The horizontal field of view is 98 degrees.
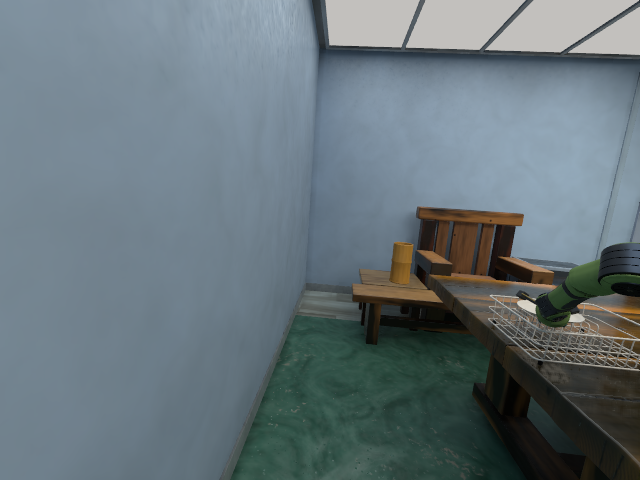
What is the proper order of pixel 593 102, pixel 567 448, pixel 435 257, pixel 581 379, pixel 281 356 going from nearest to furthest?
pixel 581 379, pixel 567 448, pixel 281 356, pixel 435 257, pixel 593 102

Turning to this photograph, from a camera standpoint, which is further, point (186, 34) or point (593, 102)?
point (593, 102)

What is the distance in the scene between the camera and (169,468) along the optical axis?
74.3 centimetres

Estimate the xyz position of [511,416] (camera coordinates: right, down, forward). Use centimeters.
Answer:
(107.2, 98.8, 155.8)

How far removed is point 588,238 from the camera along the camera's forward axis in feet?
10.729

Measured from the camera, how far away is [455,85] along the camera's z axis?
10.267 ft

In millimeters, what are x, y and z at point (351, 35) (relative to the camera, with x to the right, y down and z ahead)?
(326, -2118, 2881)

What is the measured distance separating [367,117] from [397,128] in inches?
14.70

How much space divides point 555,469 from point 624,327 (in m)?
0.711

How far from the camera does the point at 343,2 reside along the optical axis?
7.860 ft

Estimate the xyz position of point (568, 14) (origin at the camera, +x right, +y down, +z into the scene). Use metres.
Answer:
(2.103, -1.909, 2.354)

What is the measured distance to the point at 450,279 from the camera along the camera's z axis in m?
1.822

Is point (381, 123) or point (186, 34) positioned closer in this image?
point (186, 34)

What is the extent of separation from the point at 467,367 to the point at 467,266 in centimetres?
137.6

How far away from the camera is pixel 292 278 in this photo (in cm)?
256.6

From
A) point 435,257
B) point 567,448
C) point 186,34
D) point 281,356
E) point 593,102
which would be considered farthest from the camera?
point 593,102

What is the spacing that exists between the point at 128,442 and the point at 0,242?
0.486 m

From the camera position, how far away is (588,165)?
3.148 m

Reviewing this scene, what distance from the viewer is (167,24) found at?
1.954 ft

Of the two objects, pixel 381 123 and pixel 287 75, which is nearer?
pixel 287 75

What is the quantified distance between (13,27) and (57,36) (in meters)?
0.056

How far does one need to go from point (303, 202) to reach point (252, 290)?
1664 millimetres

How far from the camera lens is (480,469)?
134.0cm
